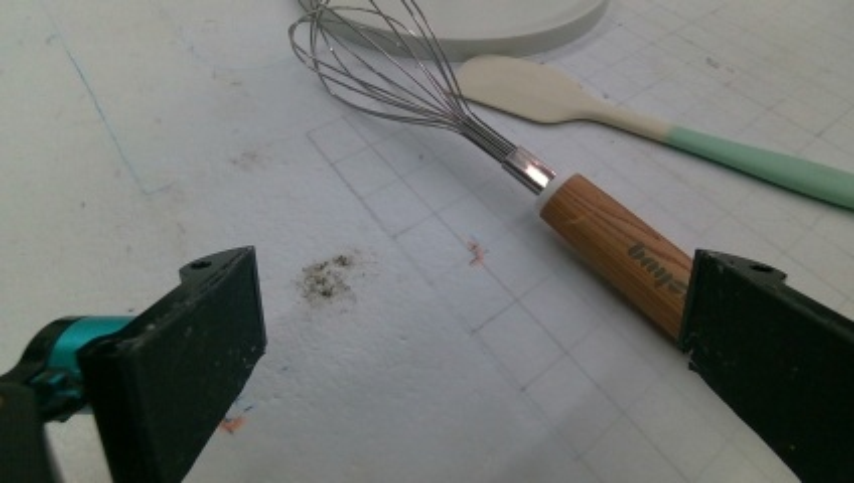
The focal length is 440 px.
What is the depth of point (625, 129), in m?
0.203
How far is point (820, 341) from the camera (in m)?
0.063
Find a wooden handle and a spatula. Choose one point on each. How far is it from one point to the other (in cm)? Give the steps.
Wooden handle: at (629, 254), depth ≈ 14.2 cm
Spatula: at (516, 85), depth ≈ 21.8 cm
Offset in the image plane ≈ 8.5 cm
Depth offset = 21.8 − 14.2 = 7.6 cm
Distance = √(offset in the image plane² + depth offset²) = √(8.5² + 7.6²) = 11.4 cm
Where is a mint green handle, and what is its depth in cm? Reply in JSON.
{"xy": [810, 178], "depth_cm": 18.1}
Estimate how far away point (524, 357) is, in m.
0.142
